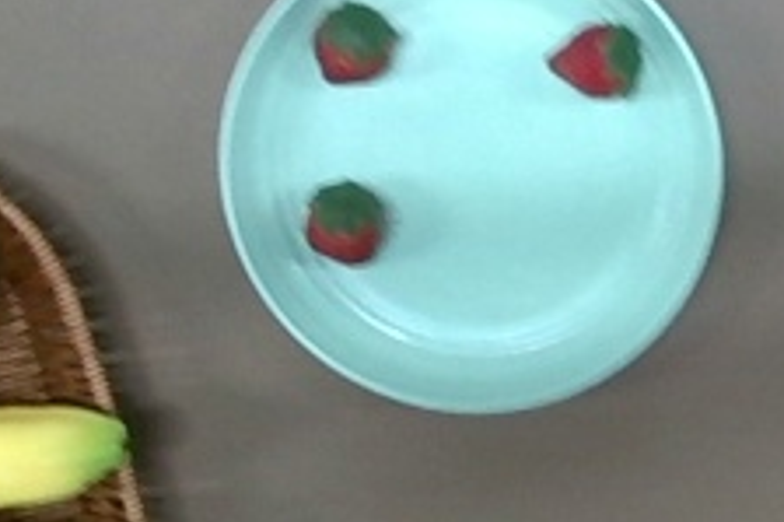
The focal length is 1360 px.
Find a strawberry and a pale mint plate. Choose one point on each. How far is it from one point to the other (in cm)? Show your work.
Strawberry: pixel (596, 61), depth ≈ 52.4 cm
Pale mint plate: pixel (544, 253), depth ≈ 55.9 cm
Gap in the image plane ≈ 8.1 cm
Depth gap = 55.9 − 52.4 = 3.5 cm
Distance = √(gap in the image plane² + depth gap²) = √(8.1² + 3.5²) = 8.8 cm
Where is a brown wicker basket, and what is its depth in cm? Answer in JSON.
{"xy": [22, 348], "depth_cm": 56.9}
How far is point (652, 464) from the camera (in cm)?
57.6
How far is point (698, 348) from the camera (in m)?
0.569
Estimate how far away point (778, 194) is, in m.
0.559
